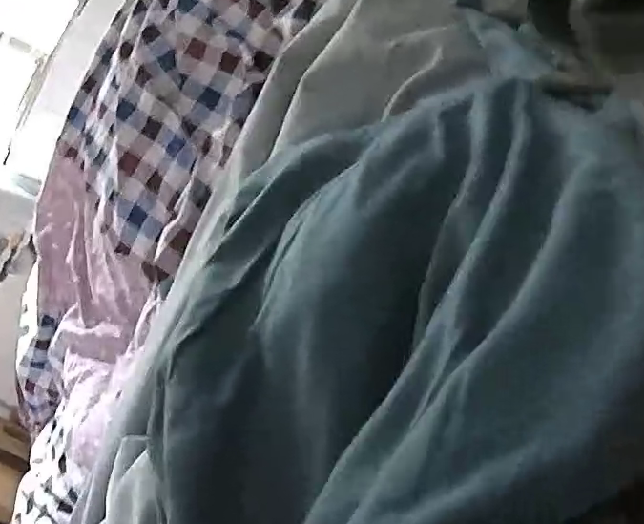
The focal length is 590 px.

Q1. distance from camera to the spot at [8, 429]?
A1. Estimated at 56.5 inches.

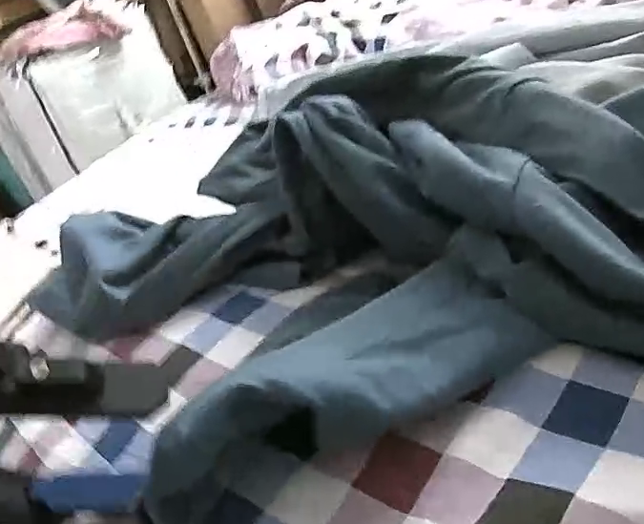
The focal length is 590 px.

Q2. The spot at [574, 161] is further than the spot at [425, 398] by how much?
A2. Approximately 1.3 inches.

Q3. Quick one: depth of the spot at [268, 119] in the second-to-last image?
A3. It's 19.8 inches away.

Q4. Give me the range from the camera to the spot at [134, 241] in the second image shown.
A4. Maybe 14.9 inches.

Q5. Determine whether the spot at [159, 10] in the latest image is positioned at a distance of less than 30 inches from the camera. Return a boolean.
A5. False

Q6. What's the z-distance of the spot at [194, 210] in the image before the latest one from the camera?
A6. 23.3 inches, roughly.

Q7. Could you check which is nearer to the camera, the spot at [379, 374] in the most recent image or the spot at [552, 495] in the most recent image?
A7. It looks like the spot at [552, 495] in the most recent image is nearer.

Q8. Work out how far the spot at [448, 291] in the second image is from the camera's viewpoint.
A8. Approximately 9.3 inches.

